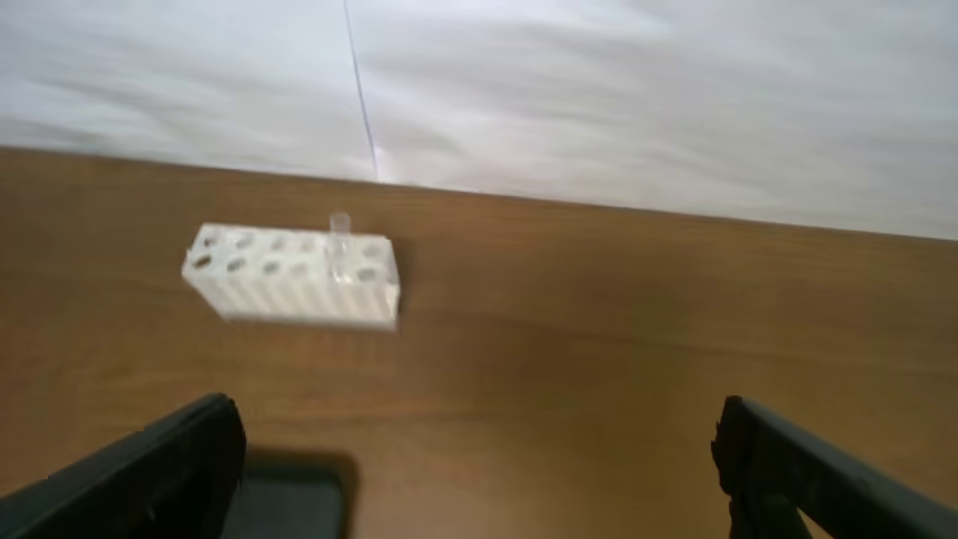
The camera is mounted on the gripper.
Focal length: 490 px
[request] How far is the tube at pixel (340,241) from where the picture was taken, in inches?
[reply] 17.4 in.
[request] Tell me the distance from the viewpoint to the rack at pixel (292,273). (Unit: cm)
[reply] 43.4 cm.
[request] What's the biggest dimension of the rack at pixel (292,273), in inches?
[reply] 7.5 in.
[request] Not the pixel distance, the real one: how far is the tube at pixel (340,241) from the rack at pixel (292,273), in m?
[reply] 0.050 m.
